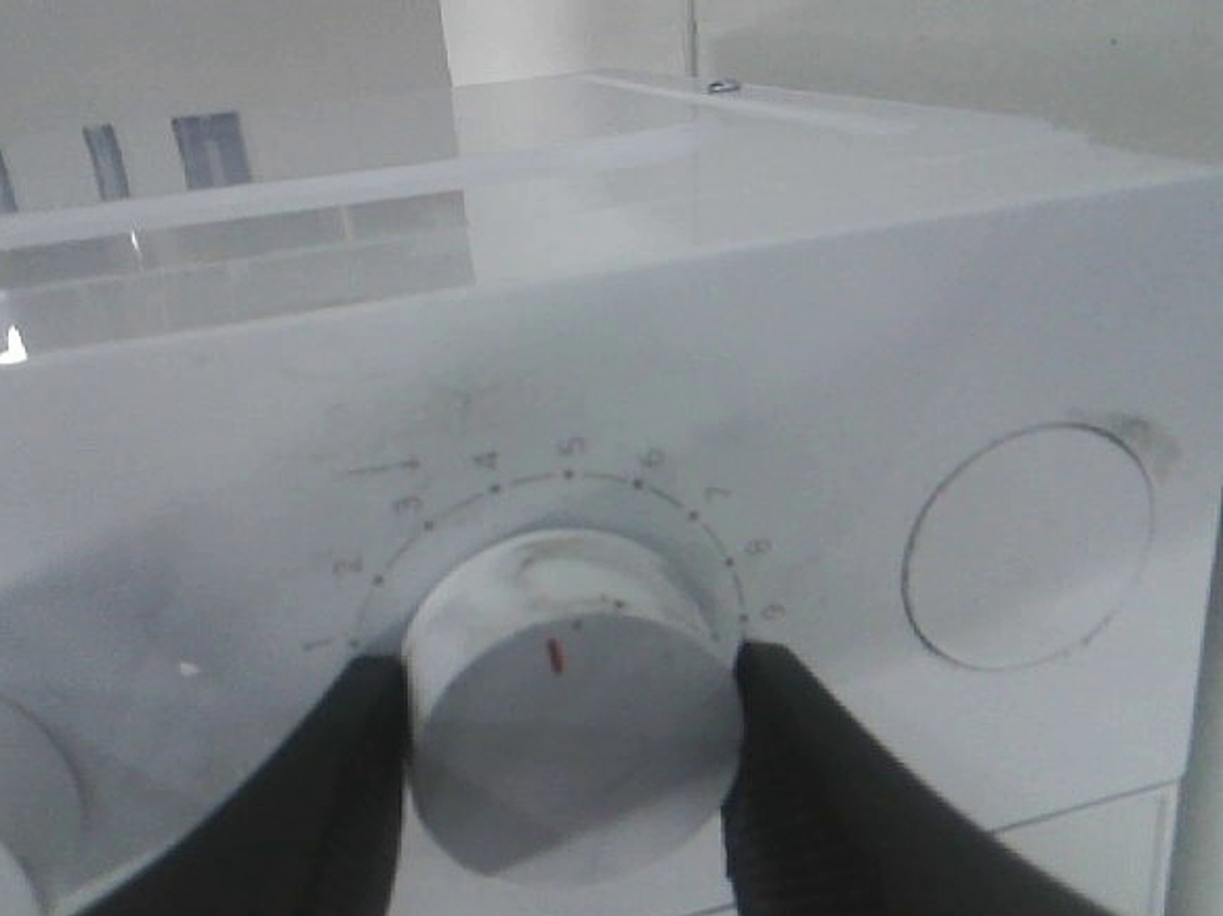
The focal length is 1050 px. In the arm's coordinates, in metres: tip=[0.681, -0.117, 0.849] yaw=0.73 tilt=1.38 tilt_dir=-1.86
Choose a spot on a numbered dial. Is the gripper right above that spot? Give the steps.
Numbered dial: pixel (576, 759)
Where the gripper would land: (552, 738)
Gap right in the image ≈ 0.008 m
Gap up in the image ≈ 0.012 m (measured in the arm's xy plane; from this camera angle, the point appears below the landing spot)
Image right, in the arm's axes = (cos(yaw), sin(yaw)) = (cos(0.73), sin(0.73)) = (0.745, 0.667)
Image up, in the arm's axes = (-sin(yaw), cos(yaw)) = (-0.667, 0.745)
Move = gap right × image right + gap up × image up = 0.008 × (0.745, 0.667) + 0.012 × (-0.667, 0.745) = (-0.002, 0.014) m
Target = tip + move = (0.681, -0.117) + (-0.002, 0.014) = (0.679, -0.103) m
Length of the move = √((-0.002)² + 0.014²) = 0.014 m
Lined up (within 0.02 m)? 0.014 < 0.02, so yes
